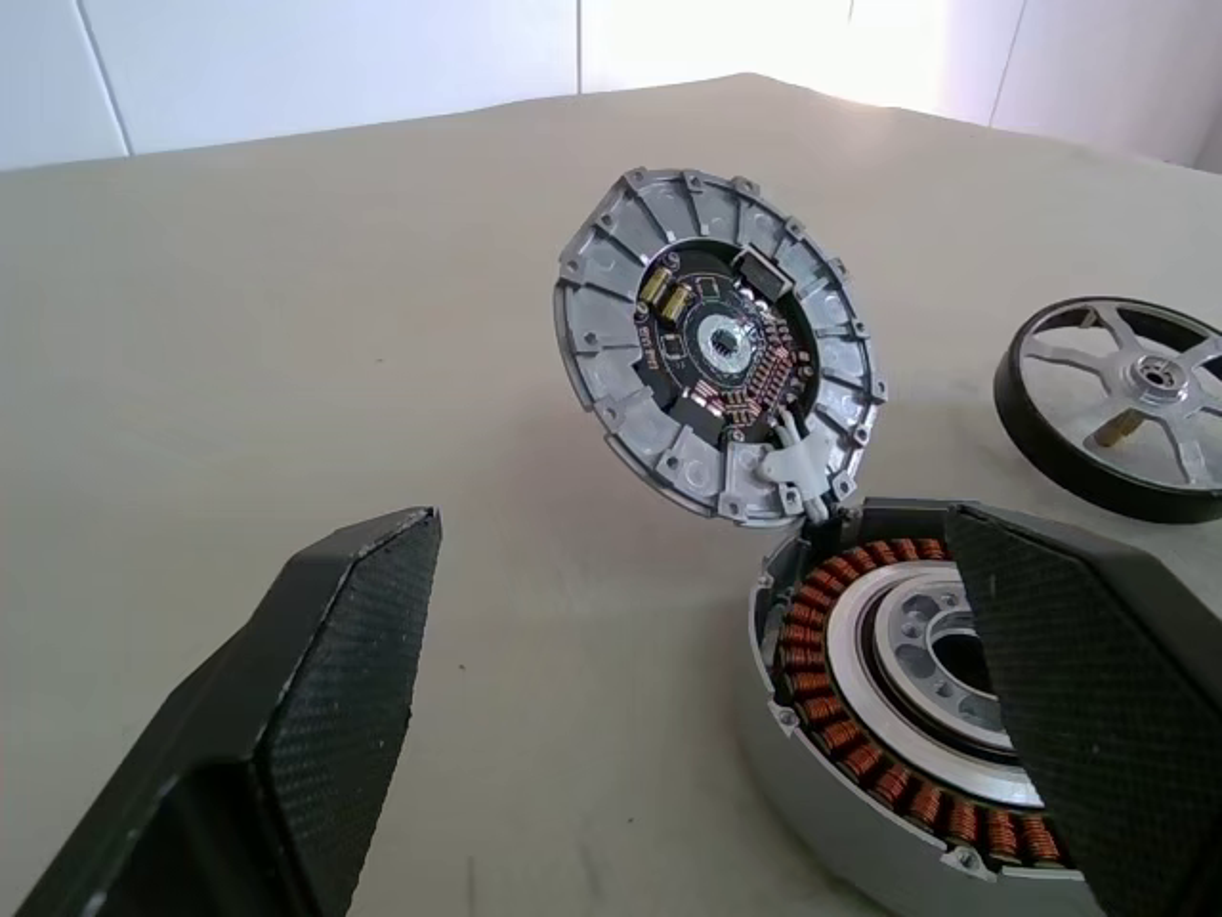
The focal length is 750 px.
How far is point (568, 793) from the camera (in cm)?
13.5
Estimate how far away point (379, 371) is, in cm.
24.4
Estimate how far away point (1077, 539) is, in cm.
7.9
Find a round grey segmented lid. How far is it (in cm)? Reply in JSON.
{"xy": [715, 339], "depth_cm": 15.9}
